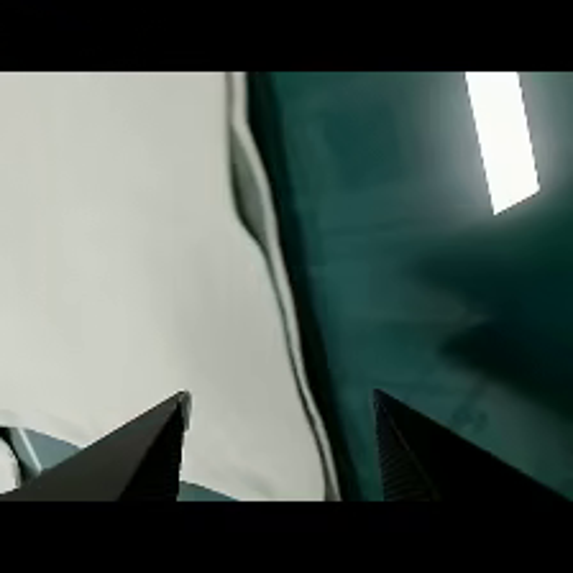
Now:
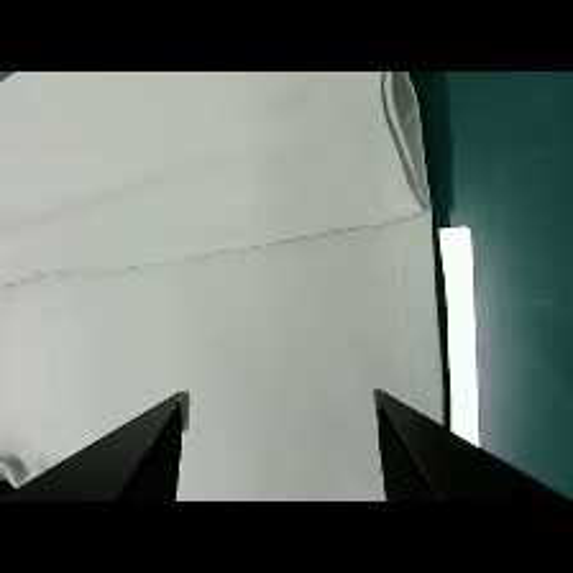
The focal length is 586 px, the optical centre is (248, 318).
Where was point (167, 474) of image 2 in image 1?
on the gripper
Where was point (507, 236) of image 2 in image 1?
out of view
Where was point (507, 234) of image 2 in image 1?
out of view
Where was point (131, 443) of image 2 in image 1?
on the gripper
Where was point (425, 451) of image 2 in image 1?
on the gripper
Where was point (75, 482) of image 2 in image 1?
on the gripper
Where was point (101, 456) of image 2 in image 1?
on the gripper
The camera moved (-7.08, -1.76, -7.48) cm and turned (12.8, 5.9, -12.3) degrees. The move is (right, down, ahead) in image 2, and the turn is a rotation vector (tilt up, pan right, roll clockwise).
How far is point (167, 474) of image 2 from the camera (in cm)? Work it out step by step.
Match in image 1: it moves with the camera, so can't triangulate
Depth ≈ 14.9 cm
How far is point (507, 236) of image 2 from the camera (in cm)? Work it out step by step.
Match in image 1: out of view, so can't triangulate
Depth ≈ 25.2 cm
